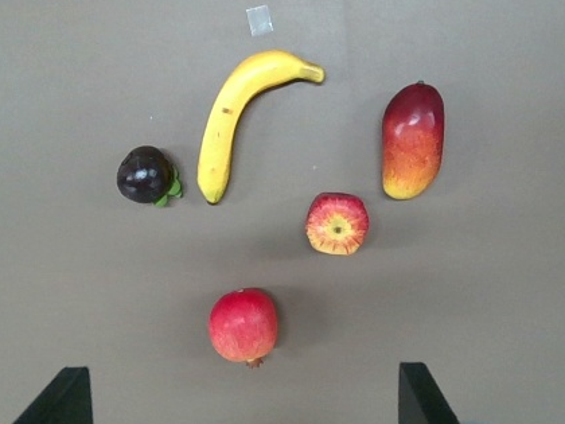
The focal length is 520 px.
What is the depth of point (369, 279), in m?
0.598
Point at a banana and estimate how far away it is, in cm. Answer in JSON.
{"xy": [269, 69], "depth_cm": 54.2}
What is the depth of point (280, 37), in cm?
56.8
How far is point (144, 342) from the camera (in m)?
0.629
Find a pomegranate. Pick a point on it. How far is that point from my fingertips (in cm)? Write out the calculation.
Where the fingertips would meet: pixel (248, 376), depth ≈ 16.4 cm
Pomegranate: pixel (242, 322), depth ≈ 54.9 cm
Ahead = object depth − fingertip depth = 54.9 − 16.4 = 38.5 cm
Right of the fingertips ≈ -3.0 cm
Down from the fingertips ≈ 8.8 cm
Total distance = √(ahead² + right² + down²) = √(38.5² + (-3.0)² + 8.8²) = 39.6 cm
